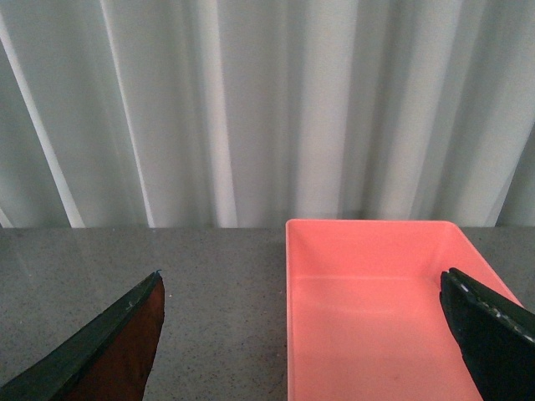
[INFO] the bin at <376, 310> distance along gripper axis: 25.9 cm
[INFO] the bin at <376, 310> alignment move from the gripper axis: 14.7 cm right, then 29.9 cm down
